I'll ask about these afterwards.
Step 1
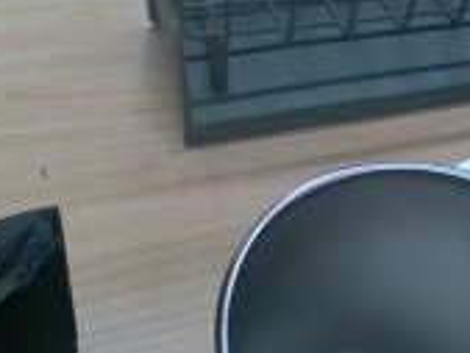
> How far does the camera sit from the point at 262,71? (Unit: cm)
roughly 28.7 centimetres
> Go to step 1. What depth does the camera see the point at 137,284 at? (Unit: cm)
roughly 23.4 centimetres
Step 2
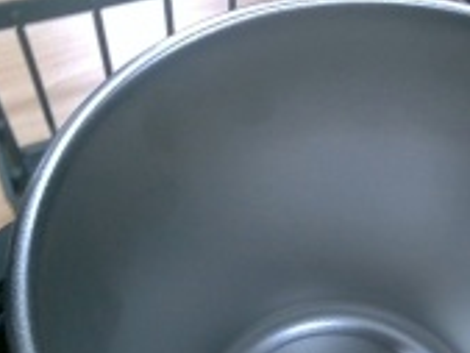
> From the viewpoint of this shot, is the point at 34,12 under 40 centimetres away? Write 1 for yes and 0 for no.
1
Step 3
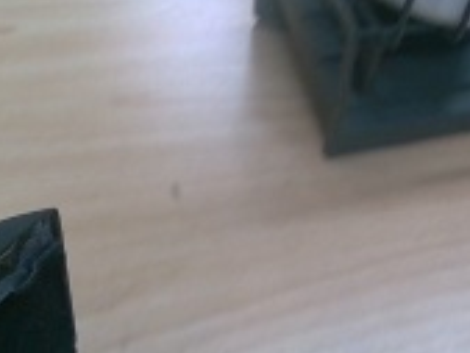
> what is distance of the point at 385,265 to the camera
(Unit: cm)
roughly 21.0 centimetres
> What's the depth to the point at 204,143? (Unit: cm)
roughly 24.4 centimetres
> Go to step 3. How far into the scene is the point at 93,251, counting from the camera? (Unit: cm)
roughly 20.8 centimetres
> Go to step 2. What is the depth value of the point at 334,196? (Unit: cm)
roughly 10.5 centimetres
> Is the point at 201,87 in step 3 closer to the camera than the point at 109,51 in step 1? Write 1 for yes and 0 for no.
1
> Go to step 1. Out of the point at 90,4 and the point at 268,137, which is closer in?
the point at 268,137
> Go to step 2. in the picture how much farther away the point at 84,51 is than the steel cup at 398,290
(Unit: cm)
roughly 25.4 centimetres
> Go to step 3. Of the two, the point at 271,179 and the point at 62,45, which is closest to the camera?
the point at 271,179
